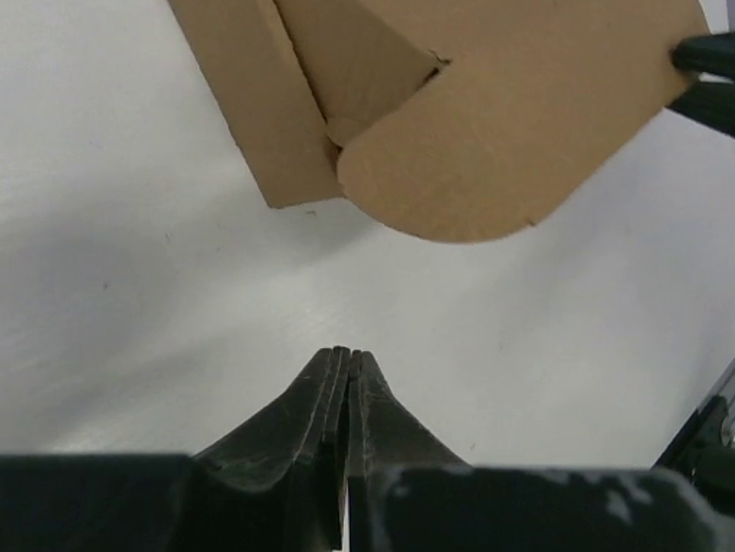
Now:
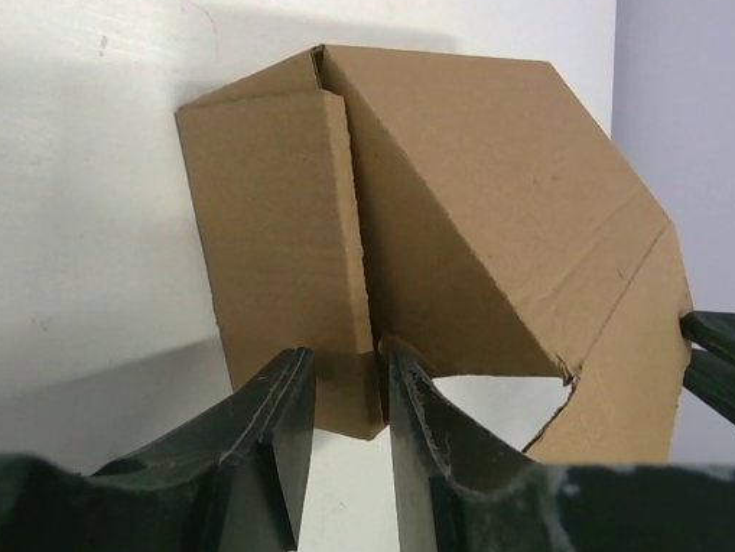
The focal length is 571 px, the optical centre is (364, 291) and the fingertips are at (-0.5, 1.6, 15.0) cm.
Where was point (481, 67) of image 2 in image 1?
out of view
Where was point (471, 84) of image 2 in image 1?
out of view
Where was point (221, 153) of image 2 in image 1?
[194, 5]
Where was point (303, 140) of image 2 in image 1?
out of view
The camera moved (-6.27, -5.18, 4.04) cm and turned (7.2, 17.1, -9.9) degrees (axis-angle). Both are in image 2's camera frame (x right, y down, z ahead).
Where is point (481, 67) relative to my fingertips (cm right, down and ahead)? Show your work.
In image 1: out of view, so can't triangulate
Depth by eye ≈ 19.9 cm
Right of the camera = (x − centre x) × depth / focal length = (481 − 364) × 19.9 / 571 = 4.1 cm
Down from the camera = (y − centre y) × depth / focal length = (67 − 291) × 19.9 / 571 = -7.8 cm
Offset = (right, down, depth) − fingertips = (4.1, -7.8, 19.9) − (-0.5, 1.6, 15.0) = (4.6, -9.4, 4.9) cm
Between the fingers? no
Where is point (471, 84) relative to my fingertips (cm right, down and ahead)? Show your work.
In image 1: out of view, so can't triangulate
Depth by eye ≈ 18.3 cm
Right of the camera = (x − centre x) × depth / focal length = (471 − 364) × 18.3 / 571 = 3.4 cm
Down from the camera = (y − centre y) × depth / focal length = (84 − 291) × 18.3 / 571 = -6.6 cm
Offset = (right, down, depth) − fingertips = (3.4, -6.6, 18.3) − (-0.5, 1.6, 15.0) = (3.9, -8.2, 3.3) cm
Between the fingers? no
